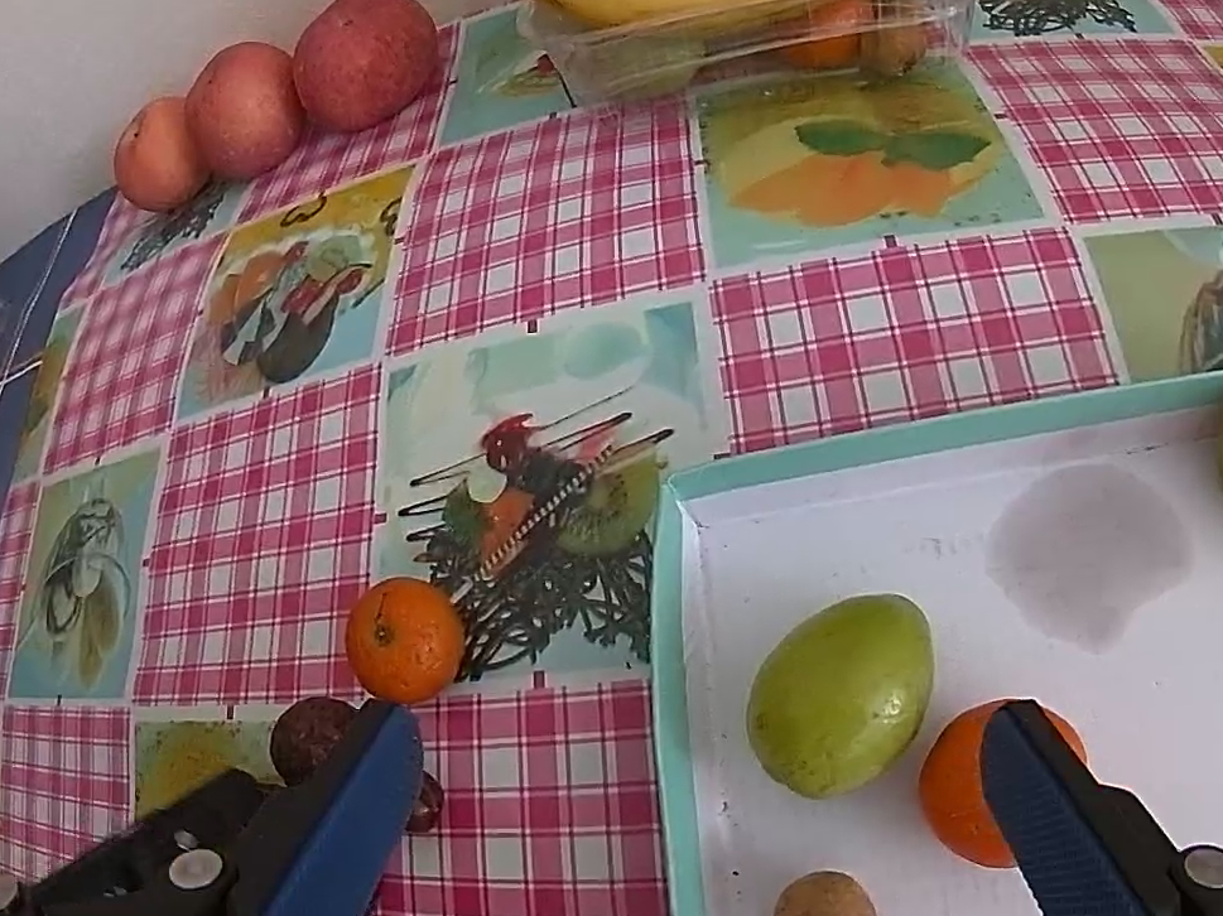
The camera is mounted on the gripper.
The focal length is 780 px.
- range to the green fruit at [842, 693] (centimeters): 16.1
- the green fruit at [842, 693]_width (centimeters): 5.0
